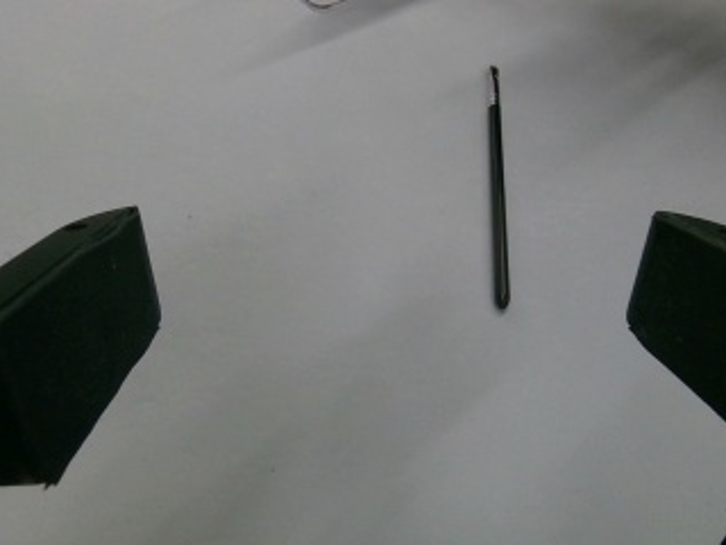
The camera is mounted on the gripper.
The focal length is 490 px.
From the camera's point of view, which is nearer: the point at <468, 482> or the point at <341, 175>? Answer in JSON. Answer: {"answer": "point at <468, 482>"}
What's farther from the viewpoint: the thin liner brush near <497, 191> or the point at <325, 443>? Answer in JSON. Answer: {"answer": "thin liner brush near <497, 191>"}
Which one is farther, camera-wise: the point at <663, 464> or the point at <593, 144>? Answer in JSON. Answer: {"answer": "point at <593, 144>"}
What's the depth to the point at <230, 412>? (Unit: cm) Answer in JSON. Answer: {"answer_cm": 15.5}
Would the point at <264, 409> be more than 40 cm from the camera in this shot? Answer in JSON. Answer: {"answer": false}
